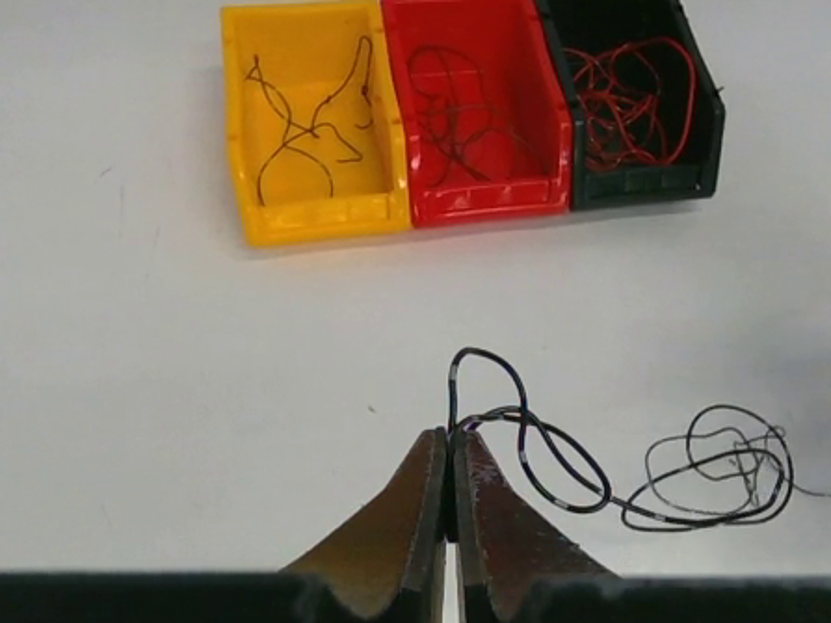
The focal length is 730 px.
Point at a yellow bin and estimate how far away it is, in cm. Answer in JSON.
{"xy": [315, 134], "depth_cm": 58.5}
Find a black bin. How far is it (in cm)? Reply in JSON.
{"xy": [592, 19], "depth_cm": 59.6}
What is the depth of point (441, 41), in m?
0.590
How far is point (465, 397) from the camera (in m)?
0.514
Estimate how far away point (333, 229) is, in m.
0.526
